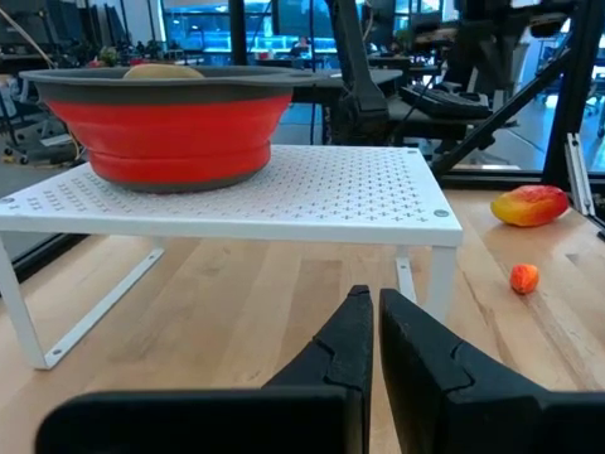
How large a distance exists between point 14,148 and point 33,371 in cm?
437.3

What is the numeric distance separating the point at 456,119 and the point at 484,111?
0.276 ft

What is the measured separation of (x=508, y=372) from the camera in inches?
2.39

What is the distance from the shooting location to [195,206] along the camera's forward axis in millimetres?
282

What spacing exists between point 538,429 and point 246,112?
260 mm

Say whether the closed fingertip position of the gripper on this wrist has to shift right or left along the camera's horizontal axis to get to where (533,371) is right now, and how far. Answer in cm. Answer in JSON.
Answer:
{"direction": "right", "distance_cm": 16.6}

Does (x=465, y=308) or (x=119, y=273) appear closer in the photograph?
(x=465, y=308)

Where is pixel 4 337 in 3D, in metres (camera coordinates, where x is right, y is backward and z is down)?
(-0.264, -0.381, 0.098)

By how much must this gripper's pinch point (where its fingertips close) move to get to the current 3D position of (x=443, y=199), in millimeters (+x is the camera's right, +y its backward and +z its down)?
(80, -173, -39)

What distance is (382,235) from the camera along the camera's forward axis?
0.796ft

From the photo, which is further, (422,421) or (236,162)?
(236,162)

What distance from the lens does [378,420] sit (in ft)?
0.91

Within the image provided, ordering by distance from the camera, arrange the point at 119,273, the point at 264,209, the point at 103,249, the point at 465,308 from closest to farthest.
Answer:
the point at 264,209 → the point at 465,308 → the point at 119,273 → the point at 103,249

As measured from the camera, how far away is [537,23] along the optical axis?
0.45 m

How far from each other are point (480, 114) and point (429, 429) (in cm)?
113.7

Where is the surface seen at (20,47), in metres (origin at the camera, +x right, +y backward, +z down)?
(-2.385, -3.656, -1.527)

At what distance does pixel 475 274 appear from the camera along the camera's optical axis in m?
0.45

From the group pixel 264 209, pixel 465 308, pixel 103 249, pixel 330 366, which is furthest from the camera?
pixel 103 249

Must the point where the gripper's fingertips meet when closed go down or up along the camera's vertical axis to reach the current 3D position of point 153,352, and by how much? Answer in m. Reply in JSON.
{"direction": "down", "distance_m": 0.086}

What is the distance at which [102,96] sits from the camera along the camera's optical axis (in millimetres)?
244

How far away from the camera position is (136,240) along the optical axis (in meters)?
0.56

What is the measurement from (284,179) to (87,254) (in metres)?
0.32

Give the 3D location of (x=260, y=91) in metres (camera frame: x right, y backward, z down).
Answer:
(-0.026, -0.264, -0.086)

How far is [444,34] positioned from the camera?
0.46 metres

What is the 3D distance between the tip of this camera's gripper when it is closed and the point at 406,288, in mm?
332

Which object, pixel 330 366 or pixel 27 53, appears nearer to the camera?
pixel 330 366

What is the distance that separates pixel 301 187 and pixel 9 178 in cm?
403.4
